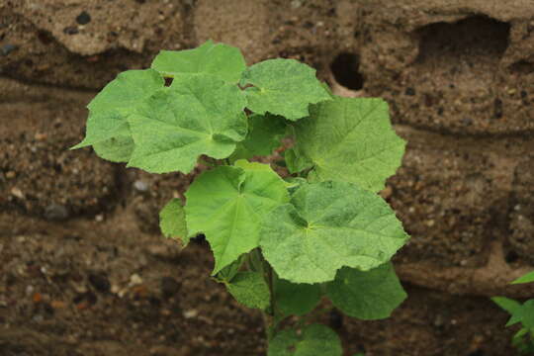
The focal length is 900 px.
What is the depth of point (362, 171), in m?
0.634
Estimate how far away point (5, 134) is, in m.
0.845
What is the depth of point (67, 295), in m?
0.878
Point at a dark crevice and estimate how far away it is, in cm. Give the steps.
Pixel: (347, 71)
Opposite edges: (338, 54), (358, 89)
Size in pixels = sqrt((358 - 338)^2 + (89 - 54)^2) = 40 px
True size ≈ 3.6 cm
Distance = focal length * true size / size in pixels = 900 * 3.6 / 40 = 81.0 cm
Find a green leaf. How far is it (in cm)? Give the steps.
Pixel: (329, 231)
Opposite edges: (260, 243), (399, 222)
Size in pixels = sqrt((399 - 260)^2 + (243 - 222)^2) = 141 px
True size ≈ 8.8 cm
Distance = focal length * true size / size in pixels = 900 * 8.8 / 141 = 56.2 cm
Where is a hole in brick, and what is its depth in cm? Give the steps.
Pixel: (463, 51)
Opposite edges: (416, 59), (507, 44)
Size in pixels = sqrt((507 - 416)^2 + (59 - 44)^2) = 92 px
True size ≈ 8.0 cm
Distance = focal length * true size / size in pixels = 900 * 8.0 / 92 = 78.3 cm
